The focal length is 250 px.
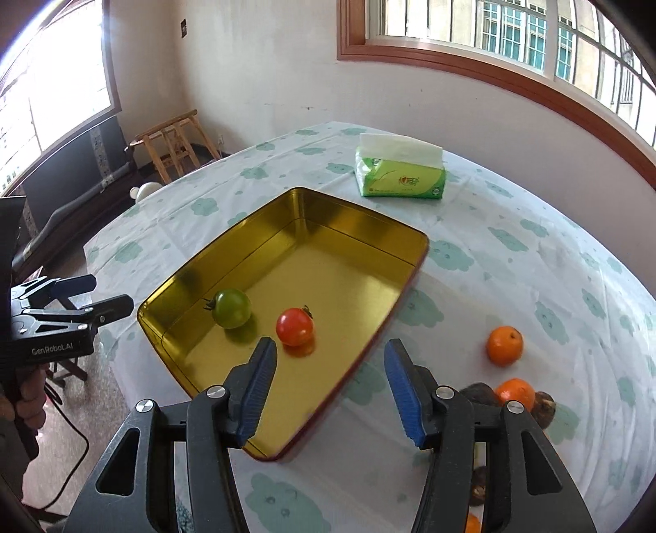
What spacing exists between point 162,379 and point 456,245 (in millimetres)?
365

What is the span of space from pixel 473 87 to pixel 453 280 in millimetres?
688

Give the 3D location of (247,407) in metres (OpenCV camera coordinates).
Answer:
(-0.027, 0.043, 0.073)

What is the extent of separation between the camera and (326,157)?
0.474 m

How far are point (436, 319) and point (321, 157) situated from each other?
0.400m

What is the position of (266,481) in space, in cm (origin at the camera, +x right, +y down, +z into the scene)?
(-4.6, 14.8, 13.6)

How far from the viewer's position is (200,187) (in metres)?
0.416

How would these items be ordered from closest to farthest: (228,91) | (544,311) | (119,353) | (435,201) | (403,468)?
(403,468) < (119,353) < (544,311) < (435,201) < (228,91)

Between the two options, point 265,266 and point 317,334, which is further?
point 265,266

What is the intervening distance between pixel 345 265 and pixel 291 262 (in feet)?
0.197

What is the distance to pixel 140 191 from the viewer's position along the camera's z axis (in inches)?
43.38

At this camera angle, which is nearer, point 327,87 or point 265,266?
point 265,266

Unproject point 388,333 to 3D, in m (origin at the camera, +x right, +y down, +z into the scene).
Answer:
(0.054, 0.050, 0.219)

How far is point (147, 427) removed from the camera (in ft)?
0.170

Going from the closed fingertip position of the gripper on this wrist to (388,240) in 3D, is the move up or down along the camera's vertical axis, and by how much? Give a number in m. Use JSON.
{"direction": "up", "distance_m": 0.077}

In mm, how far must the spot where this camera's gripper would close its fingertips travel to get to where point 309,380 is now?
80

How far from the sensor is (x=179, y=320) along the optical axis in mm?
225

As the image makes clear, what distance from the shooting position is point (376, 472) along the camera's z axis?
0.463ft

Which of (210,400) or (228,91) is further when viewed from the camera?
(228,91)

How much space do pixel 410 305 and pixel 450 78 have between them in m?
0.766

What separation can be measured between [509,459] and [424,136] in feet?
3.011

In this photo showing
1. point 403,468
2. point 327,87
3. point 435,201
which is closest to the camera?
point 403,468

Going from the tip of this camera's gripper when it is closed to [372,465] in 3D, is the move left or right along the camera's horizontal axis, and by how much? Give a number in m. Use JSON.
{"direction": "right", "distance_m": 0.031}

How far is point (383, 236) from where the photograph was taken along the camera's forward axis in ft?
0.881

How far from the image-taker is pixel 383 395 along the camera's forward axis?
182mm

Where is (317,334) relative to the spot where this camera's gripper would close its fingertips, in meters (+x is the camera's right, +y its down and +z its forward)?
(-0.011, 0.013, 0.091)

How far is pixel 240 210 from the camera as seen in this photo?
1.151ft
